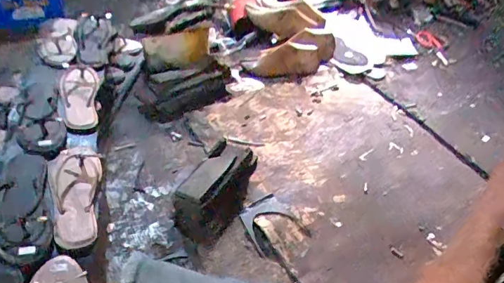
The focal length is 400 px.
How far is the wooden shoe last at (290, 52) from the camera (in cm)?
113.9
